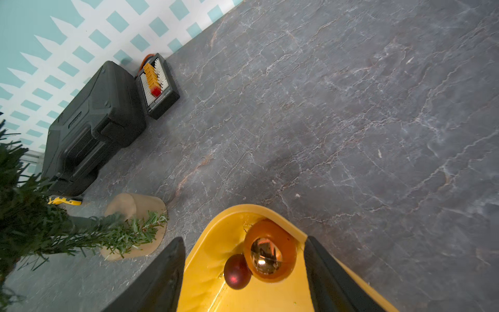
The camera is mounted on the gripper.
Input: I need to point straight at the copper ball at pixel (x=269, y=251). How much left/right, how much up/down? In centimetres, please. Roughly is fine.
Output: right by 2; down by 5
Input: Distance and direction, both horizontal and vertical, from the gripper's aim to the small red ball at pixel (x=237, y=271)? In centimetres, please. Roughly is fine.
Output: left by 1; down by 8
Input: Teleop check — nudging the hand 5.1 centimetres forward, would it still be short of the copper ball at pixel (x=269, y=251)?
Output: no
Input: fingertips to the plug board at pixel (x=158, y=85), full move in tool frame pls
In centimetres, please. Roughly is fine.
Output: left by 18; up by 4; forward by 31
Input: How far ahead of the fingertips is the black box at pixel (x=91, y=127), measured along the gripper's pointing direction? In centimetres, please. Roughly is fine. Leave out the unit.
Output: 23
Input: Is the black box at pixel (x=91, y=127) on the gripper's right or left side?
Output: left
